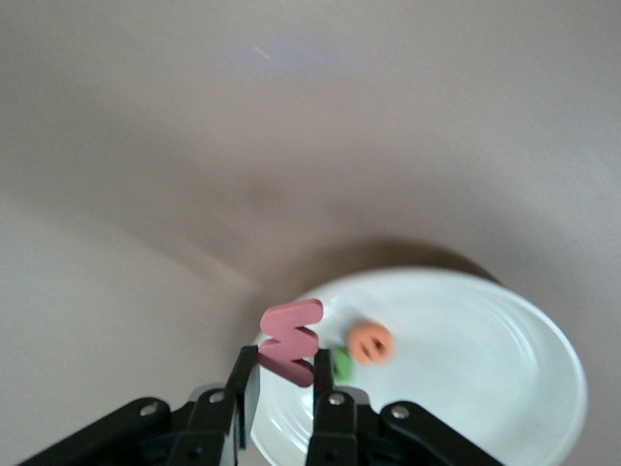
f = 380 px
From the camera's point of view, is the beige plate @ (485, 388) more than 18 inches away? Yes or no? No.
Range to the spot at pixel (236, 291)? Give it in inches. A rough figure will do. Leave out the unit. 9
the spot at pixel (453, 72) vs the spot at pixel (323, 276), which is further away spot at pixel (323, 276)
